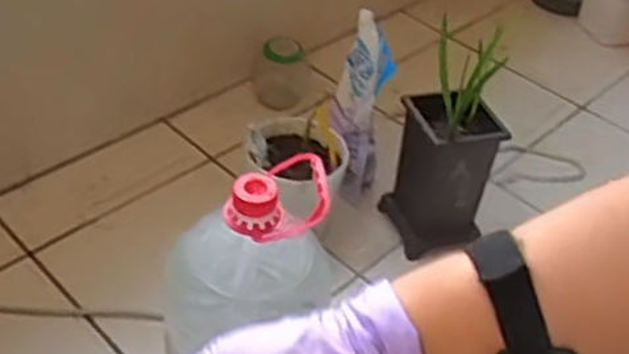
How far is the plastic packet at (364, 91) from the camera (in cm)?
118.7
